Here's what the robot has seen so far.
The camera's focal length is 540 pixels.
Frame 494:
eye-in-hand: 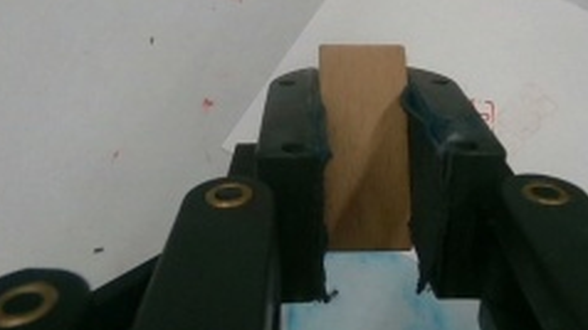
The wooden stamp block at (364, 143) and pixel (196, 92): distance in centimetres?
9.6
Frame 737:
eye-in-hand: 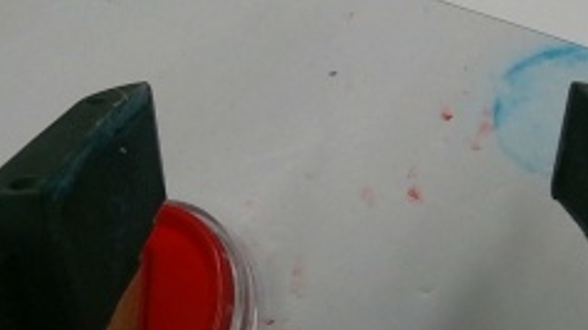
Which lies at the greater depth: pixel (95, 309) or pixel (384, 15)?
pixel (384, 15)
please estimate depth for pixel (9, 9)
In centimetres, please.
33.1
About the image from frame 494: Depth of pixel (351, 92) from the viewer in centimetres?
10.2
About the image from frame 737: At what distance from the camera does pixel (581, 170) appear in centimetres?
9.5
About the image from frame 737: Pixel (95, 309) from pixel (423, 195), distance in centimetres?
10.3
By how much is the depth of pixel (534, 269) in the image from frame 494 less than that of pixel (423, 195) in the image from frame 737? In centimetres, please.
9.3
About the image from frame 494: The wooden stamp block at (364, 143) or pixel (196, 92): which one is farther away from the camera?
pixel (196, 92)
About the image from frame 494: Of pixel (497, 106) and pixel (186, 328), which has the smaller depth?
pixel (186, 328)
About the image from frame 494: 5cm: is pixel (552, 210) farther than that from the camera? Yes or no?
Yes.
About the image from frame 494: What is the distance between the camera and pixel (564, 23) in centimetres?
18.2
